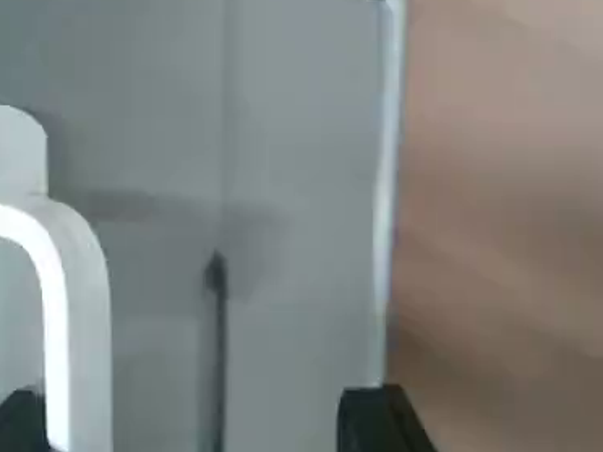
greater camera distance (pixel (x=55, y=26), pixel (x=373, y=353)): Pixel (x=373, y=353).
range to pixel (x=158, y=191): 0.198 m.
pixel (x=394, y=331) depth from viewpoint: 0.371 m.
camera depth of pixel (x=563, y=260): 0.319 m.
